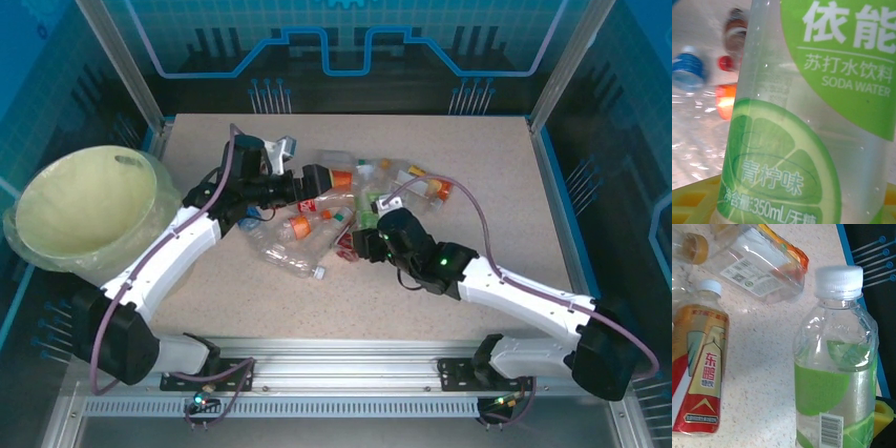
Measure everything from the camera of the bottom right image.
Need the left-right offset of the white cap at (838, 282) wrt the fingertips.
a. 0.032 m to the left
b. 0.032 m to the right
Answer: b. 0.032 m to the right
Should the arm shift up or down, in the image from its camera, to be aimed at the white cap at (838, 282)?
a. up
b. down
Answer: a. up
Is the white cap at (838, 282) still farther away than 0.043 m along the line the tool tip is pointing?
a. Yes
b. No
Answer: a. Yes
